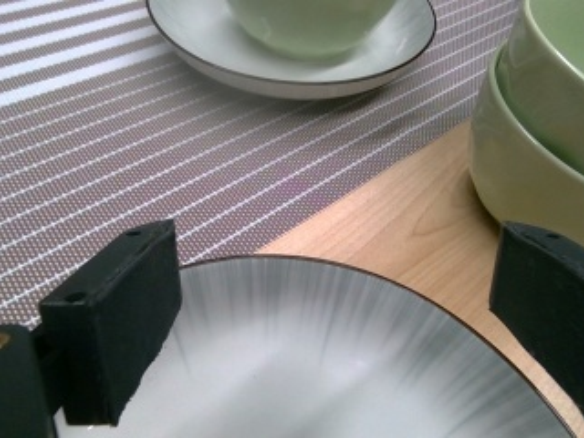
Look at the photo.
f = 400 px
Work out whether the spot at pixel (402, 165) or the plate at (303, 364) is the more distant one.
The spot at pixel (402, 165)

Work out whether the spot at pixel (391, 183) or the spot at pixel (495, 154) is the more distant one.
The spot at pixel (391, 183)

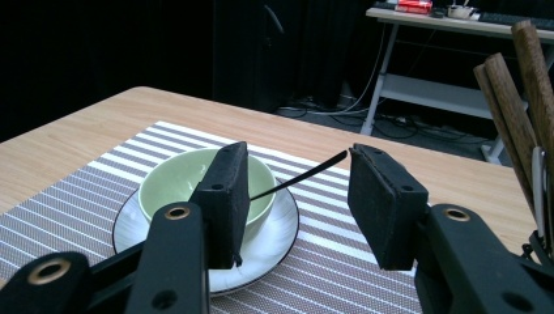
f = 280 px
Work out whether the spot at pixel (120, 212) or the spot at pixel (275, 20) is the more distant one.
The spot at pixel (275, 20)

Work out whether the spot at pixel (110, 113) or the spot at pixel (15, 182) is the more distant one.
The spot at pixel (110, 113)

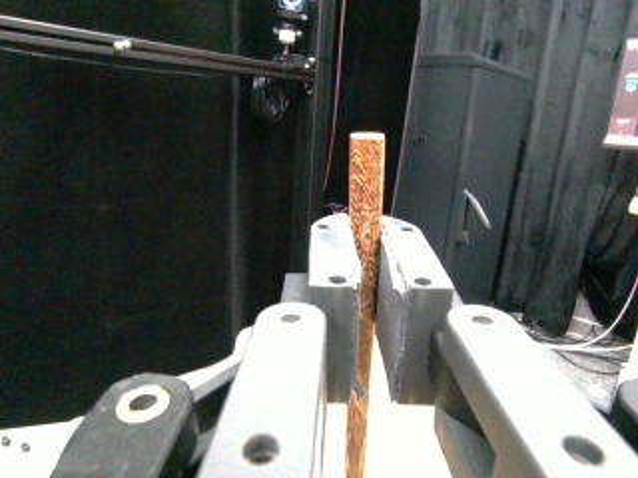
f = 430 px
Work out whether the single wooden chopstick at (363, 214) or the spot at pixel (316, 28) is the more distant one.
The spot at pixel (316, 28)

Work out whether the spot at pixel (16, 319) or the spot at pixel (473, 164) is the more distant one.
The spot at pixel (473, 164)

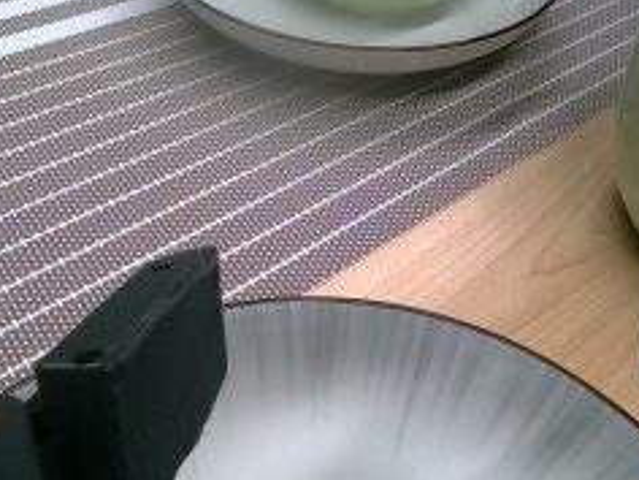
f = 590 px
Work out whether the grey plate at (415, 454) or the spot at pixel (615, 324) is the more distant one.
The spot at pixel (615, 324)

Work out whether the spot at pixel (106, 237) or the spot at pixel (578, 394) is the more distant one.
The spot at pixel (106, 237)

